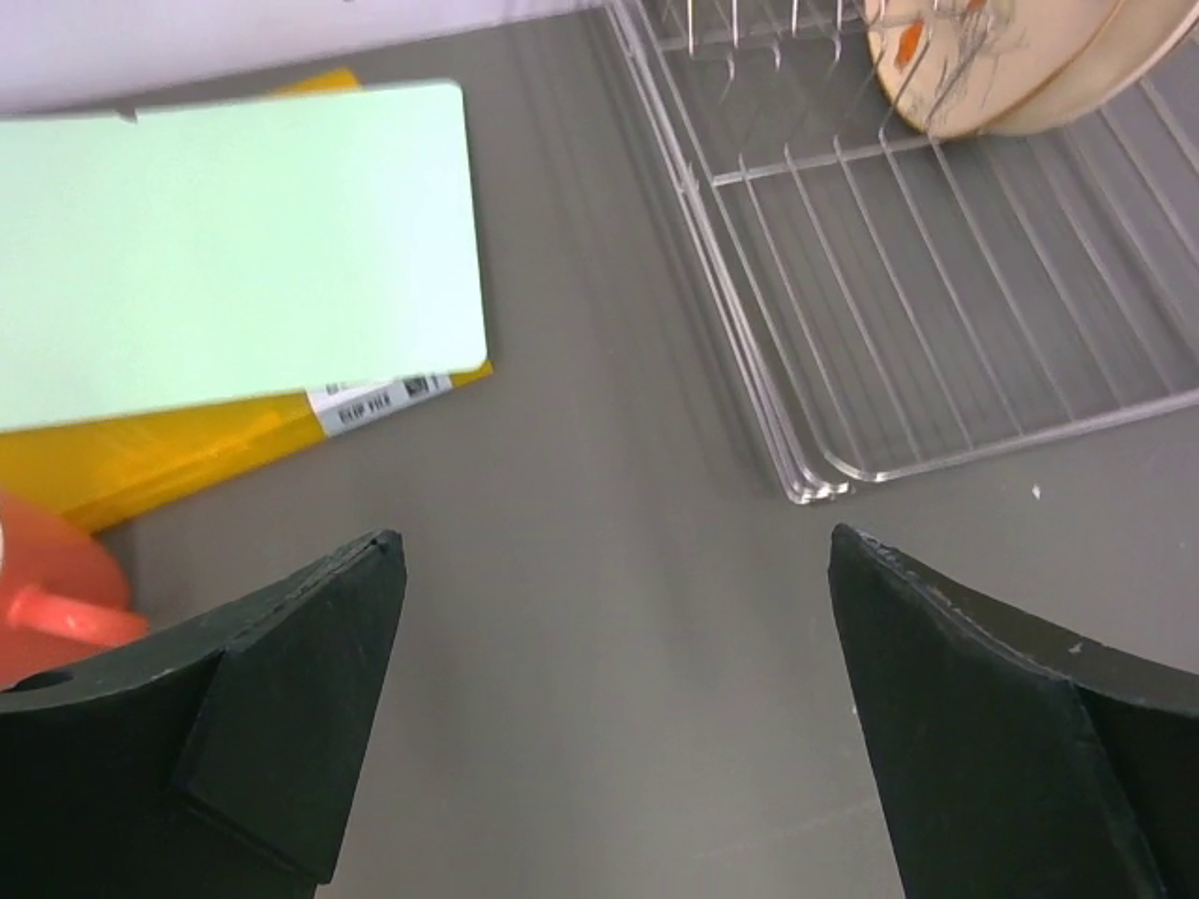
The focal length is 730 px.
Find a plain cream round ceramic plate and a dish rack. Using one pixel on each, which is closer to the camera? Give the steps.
Plain cream round ceramic plate: pixel (1143, 32), depth ≈ 33.8 cm
Dish rack: pixel (933, 304), depth ≈ 42.4 cm
Depths: 33.8 < 42.4
Closer: plain cream round ceramic plate
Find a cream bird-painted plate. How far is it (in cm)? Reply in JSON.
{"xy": [960, 64], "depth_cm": 40.3}
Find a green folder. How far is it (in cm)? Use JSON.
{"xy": [201, 253], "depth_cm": 41.5}
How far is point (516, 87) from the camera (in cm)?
47.5
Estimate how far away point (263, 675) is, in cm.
9.2
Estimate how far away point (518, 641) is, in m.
0.36
